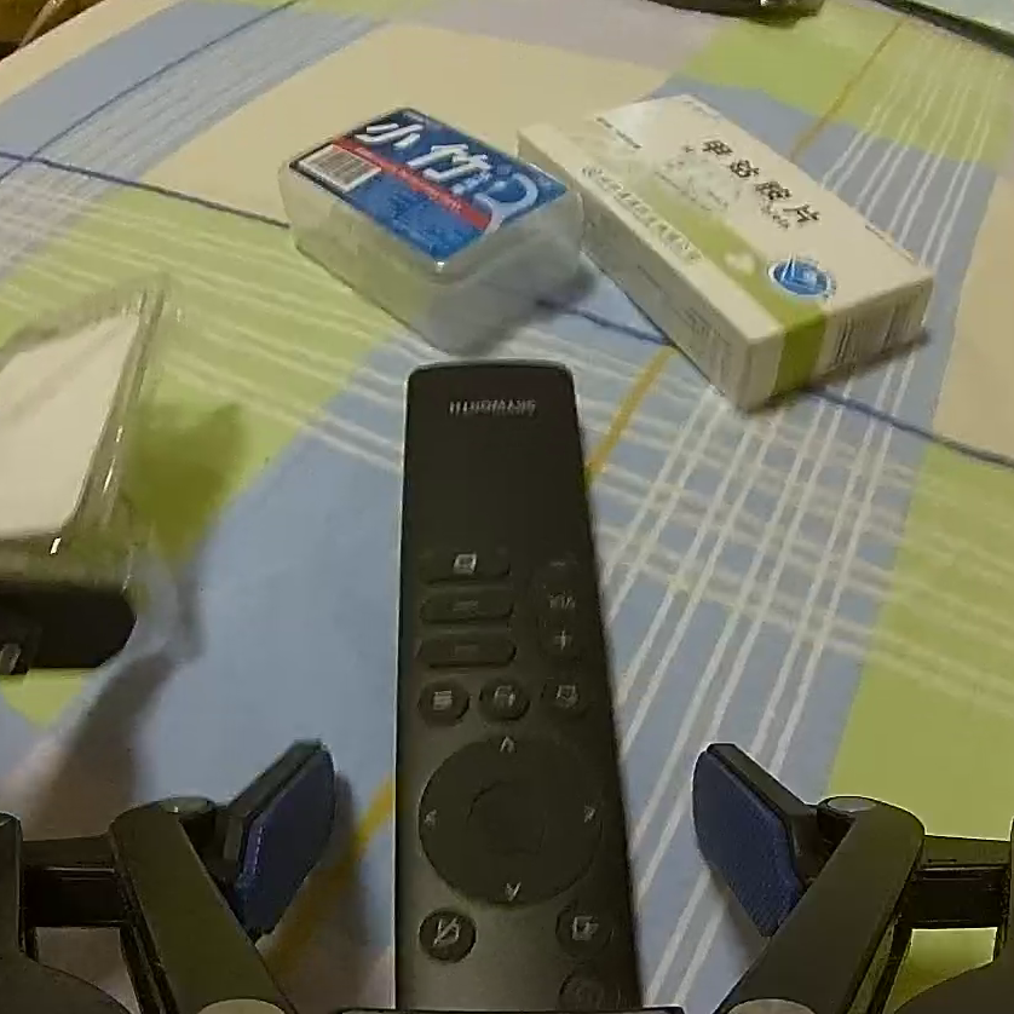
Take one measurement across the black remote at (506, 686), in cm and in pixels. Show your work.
Real size ≈ 3.5 cm
Edge pixels: (399, 689), (610, 685)
Apparent size = sqrt((610 - 399)^2 + (689 - 685)^2) = 211 px
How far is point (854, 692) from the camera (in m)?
0.18
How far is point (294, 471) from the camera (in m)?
0.21
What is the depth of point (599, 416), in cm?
22.3
